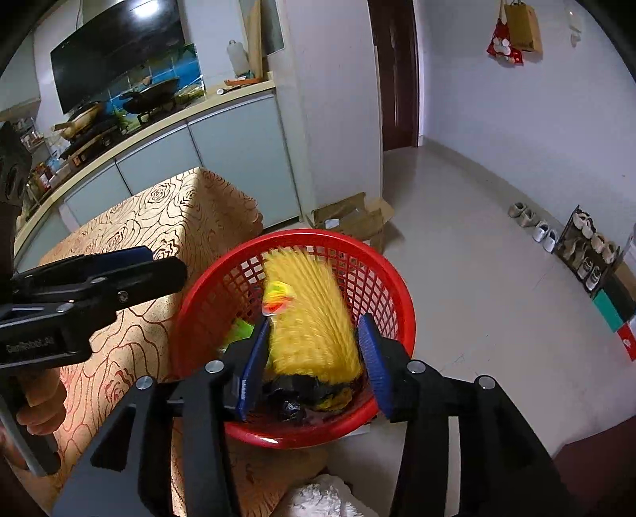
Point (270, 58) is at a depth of 69.6cm.
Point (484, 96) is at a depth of 109.7cm.
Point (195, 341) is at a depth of 20.2cm.
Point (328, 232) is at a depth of 25.2cm.
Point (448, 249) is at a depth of 109.0cm.
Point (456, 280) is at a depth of 96.6cm.
